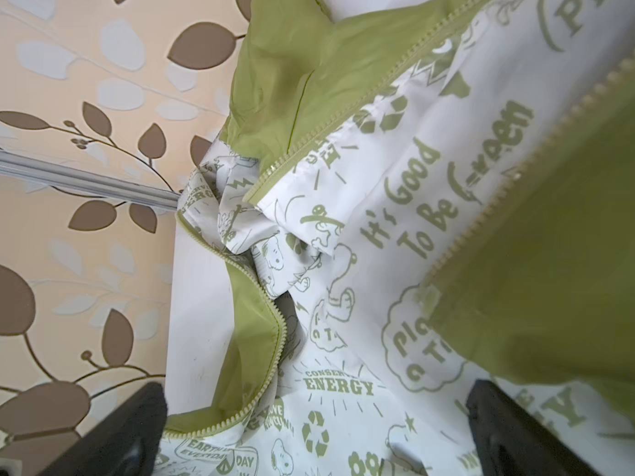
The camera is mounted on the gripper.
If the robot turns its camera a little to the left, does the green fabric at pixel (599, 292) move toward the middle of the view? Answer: no
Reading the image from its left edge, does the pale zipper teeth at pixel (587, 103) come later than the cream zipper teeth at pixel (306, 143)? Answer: yes
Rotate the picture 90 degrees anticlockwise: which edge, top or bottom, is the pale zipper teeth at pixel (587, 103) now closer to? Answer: top
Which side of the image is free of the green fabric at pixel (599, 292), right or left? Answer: left
